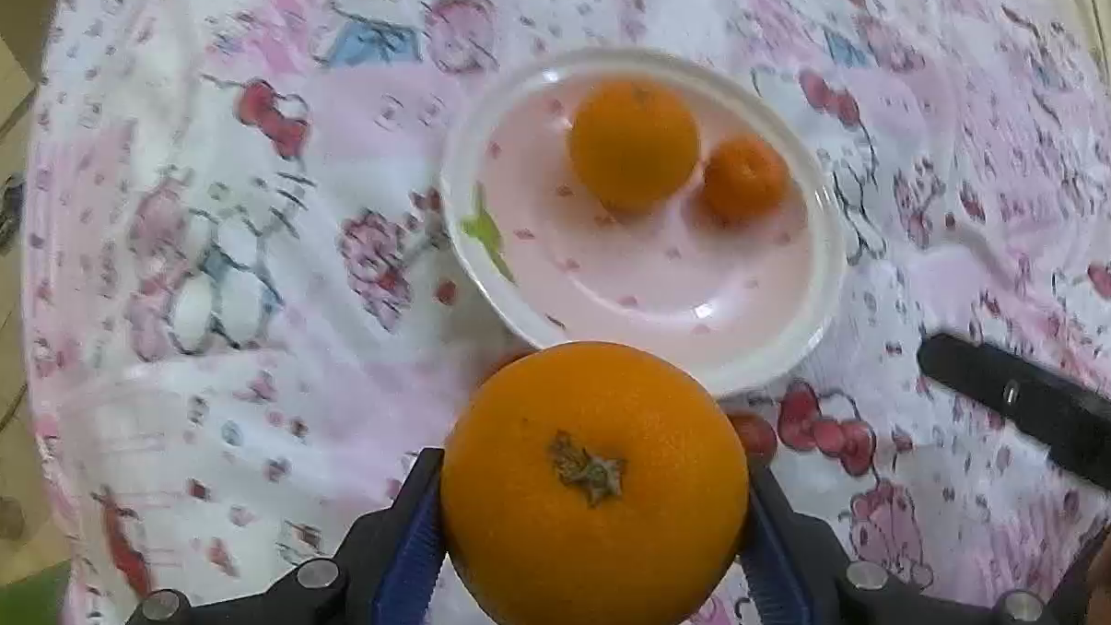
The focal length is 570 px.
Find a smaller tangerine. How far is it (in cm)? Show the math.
Location: (748, 179)
Edge pixels: (713, 149), (773, 209)
Size in pixels = √((773 − 713)² + (209 − 149)²) = 85 px
Real size ≈ 4.2 cm
Distance from the camera = focal length × real size / size in pixels = 570 × 4.2 / 85 = 28.2 cm
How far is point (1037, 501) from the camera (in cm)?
25.5
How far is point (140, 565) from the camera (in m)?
0.161
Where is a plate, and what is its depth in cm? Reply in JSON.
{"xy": [732, 304], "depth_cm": 27.0}
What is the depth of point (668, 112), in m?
0.243
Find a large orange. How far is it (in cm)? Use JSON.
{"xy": [594, 470], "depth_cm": 8.7}
